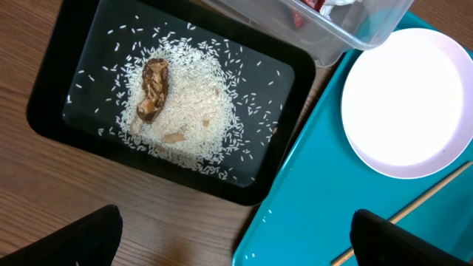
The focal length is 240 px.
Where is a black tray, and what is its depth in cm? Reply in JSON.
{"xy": [89, 70], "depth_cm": 27.9}
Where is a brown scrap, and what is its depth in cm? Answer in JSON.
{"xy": [153, 88], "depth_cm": 26.3}
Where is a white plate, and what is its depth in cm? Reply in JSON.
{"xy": [403, 104], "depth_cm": 31.2}
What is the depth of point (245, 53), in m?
0.292
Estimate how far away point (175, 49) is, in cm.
28.4
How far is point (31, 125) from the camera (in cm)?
24.4
